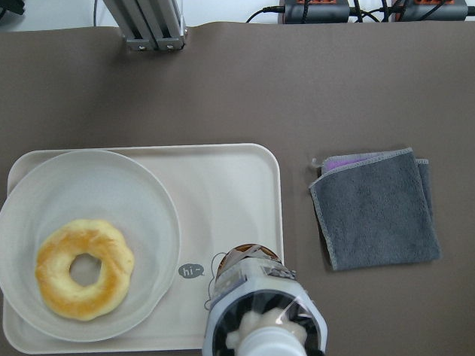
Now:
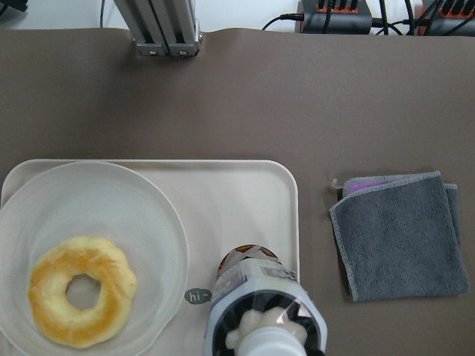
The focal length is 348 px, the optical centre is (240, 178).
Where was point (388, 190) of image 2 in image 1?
[363, 167]
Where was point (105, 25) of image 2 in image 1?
[98, 24]
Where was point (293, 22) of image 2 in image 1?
[276, 15]
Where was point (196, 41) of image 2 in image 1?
[182, 35]
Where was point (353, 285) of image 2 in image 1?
[333, 255]
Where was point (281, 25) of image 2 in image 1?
[265, 18]
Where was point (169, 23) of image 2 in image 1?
[154, 19]
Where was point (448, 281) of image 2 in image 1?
[421, 248]
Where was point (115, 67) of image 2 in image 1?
[107, 62]
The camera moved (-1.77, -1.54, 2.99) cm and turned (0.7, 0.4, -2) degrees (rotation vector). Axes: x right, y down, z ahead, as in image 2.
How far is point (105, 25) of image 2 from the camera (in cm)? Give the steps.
In image 1: (98, 24)
Lens distortion: small
With the camera's turn undone = (98, 24) rotated by (-0.7, -0.4, 2) degrees = (101, 24)
Parallax in x = 101 - 105 = -4 px, too small to triangulate
Estimated depth: about 49.2 cm
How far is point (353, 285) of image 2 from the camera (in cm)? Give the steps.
In image 1: (333, 255)
Lens distortion: small
With the camera's turn undone = (333, 255) rotated by (-0.7, -0.4, 2) degrees = (328, 262)
Parallax in x = 328 - 353 = -25 px
Pixels from centre = 328 - 240 = 88 px
Depth = (focal length * move right - pixels from centre * move ahead) / parallax = (348 * (-1.77) - 88 * 2.99) / (-25) = (-615.96 - 263.12) / (-25) = -879.08 / (-25) = 35.2 cm
